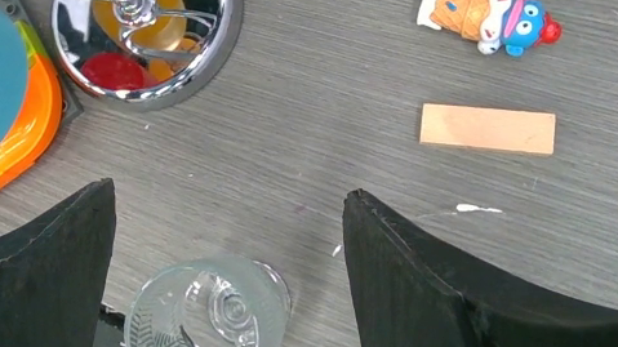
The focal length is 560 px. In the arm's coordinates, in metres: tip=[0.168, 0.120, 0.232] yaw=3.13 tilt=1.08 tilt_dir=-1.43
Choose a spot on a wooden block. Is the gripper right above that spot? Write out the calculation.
Wooden block: pixel (472, 127)
Going straight down, the gripper lands at: (324, 221)
Offset right in the picture ≈ 0.091 m
Offset up in the picture ≈ 0.055 m
Picture right, in the arm's axes = (cos(yaw), sin(yaw)) = (cos(3.13), sin(3.13)) = (-1.000, 0.012)
Picture up, in the arm's axes = (-sin(yaw), cos(yaw)) = (-0.012, -1.000)
Move = offset right × picture right + offset up × picture up = 0.091 × (-1.000, 0.012) + 0.055 × (-0.012, -1.000) = (-0.092, -0.054) m
Target = tip + move = (0.168, 0.120) + (-0.092, -0.054) = (0.076, 0.066) m
Distance to move = √((-0.092)² + (-0.054)²) = 0.107 m
Lined up (within 0.02 m)? 0.107 ≥ 0.02, so no
